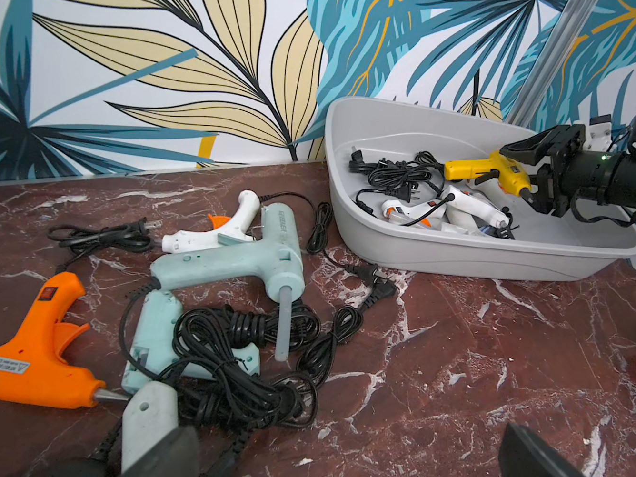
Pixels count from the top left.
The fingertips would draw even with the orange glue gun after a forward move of 128 mm.
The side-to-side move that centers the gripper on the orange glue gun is 258 mm left.
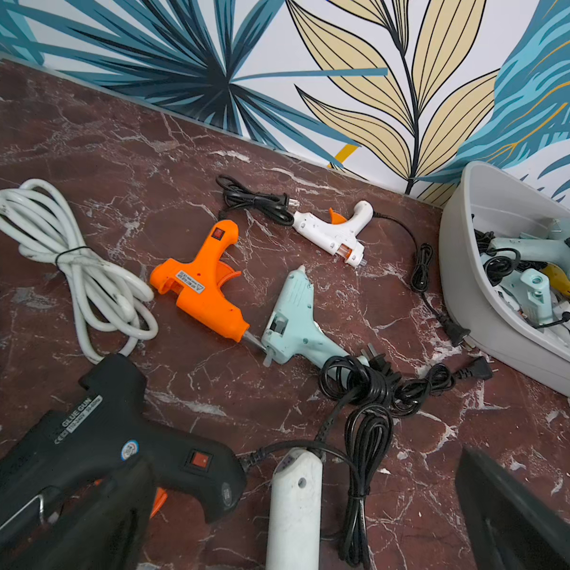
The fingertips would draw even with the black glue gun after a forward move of 80 mm.
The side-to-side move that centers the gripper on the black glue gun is 138 mm left.
